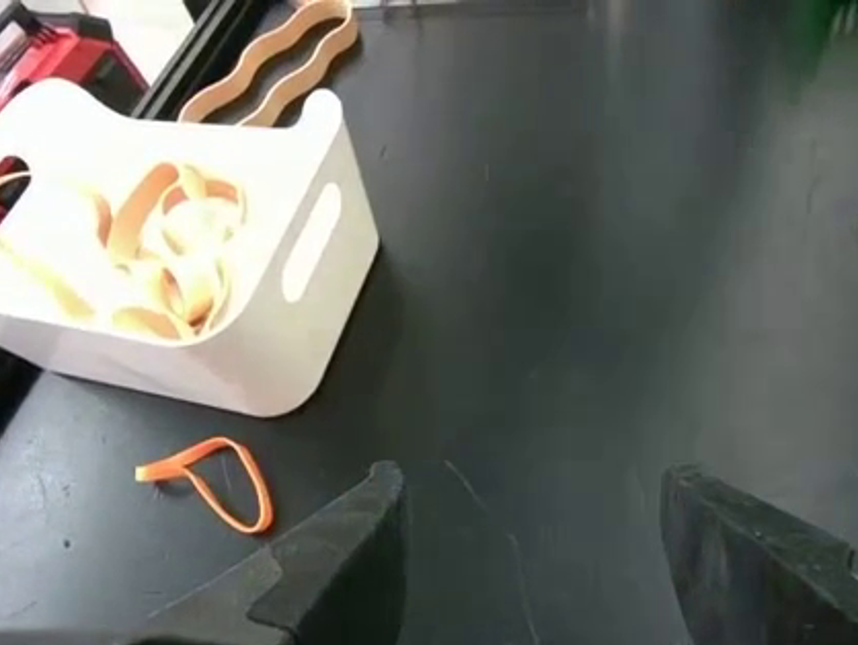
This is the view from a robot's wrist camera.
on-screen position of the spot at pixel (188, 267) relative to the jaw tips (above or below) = above
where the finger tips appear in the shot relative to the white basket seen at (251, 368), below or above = below
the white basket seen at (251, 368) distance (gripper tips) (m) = 0.19
